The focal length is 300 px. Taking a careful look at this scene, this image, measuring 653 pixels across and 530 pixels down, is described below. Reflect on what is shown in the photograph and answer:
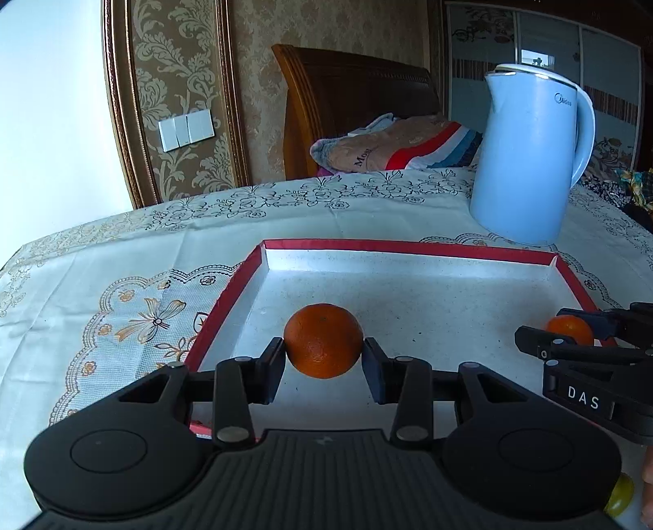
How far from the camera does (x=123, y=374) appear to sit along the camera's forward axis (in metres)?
0.21

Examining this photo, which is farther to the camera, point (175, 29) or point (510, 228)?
point (175, 29)

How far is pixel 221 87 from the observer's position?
78.8 cm

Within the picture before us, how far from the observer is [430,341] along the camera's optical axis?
22.6cm

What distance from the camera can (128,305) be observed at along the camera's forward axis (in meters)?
0.28

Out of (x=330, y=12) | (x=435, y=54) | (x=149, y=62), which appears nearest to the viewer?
(x=149, y=62)

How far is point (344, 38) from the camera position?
122.0 centimetres

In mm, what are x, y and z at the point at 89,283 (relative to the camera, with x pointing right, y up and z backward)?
(-302, -16, -311)

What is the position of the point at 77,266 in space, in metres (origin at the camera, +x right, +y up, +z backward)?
(-0.368, 0.008, -0.349)

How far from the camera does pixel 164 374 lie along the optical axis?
0.09 metres

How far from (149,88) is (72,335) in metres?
0.69

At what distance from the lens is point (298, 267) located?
0.30m

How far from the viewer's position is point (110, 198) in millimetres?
658

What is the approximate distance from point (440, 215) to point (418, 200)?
57mm

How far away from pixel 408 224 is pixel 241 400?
1.162 feet

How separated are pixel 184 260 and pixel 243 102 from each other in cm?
82.8

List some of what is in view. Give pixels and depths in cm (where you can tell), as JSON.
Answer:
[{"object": "folded cloth", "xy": [392, 147], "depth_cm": 103.8}, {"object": "green fruit", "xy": [620, 500]}, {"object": "red-rimmed tray", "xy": [408, 246], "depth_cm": 28.5}, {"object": "pale blue kettle", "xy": [531, 163], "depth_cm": 30.0}]

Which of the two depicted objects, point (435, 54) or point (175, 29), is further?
point (435, 54)
